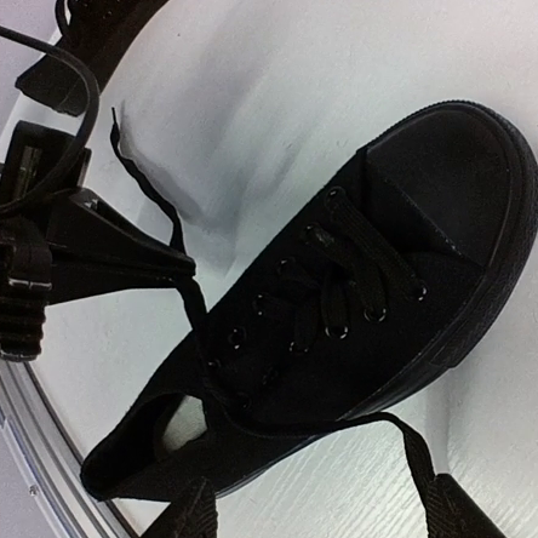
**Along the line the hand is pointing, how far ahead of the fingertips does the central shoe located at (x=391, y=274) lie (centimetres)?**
6.8 cm

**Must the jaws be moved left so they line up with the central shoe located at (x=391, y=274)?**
no

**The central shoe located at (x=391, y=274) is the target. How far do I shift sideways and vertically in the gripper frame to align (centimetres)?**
2.2 cm to the right and 2.7 cm up

